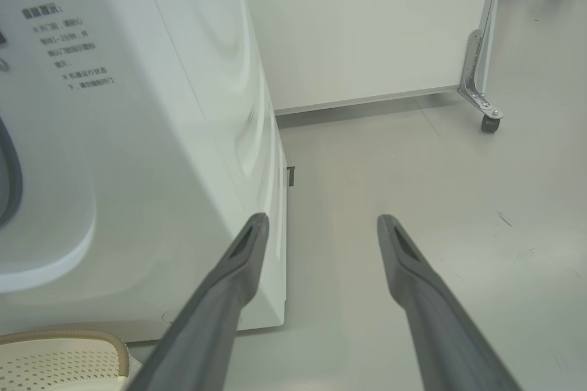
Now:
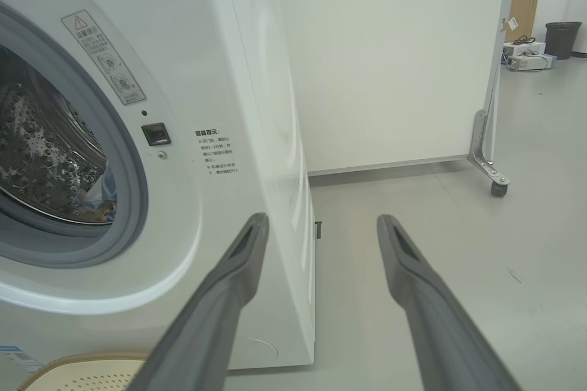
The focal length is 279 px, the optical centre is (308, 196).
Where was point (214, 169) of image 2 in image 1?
[76, 80]
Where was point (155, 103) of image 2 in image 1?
out of view
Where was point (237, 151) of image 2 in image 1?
[105, 47]
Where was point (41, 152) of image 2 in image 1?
out of view
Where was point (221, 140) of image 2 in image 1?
[70, 25]
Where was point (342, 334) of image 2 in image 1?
[316, 289]
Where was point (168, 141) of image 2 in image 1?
[0, 39]
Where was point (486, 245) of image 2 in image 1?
[475, 185]
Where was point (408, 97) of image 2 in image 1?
[392, 13]
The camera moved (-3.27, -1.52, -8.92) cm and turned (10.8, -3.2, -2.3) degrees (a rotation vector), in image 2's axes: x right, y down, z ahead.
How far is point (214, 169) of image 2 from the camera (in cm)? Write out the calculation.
Match in image 1: (76, 80)
Lens distortion: too large to triangulate
Estimated depth ≈ 26.1 cm
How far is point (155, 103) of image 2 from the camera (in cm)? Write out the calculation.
Match in image 1: out of view, so can't triangulate
Estimated depth ≈ 24.4 cm
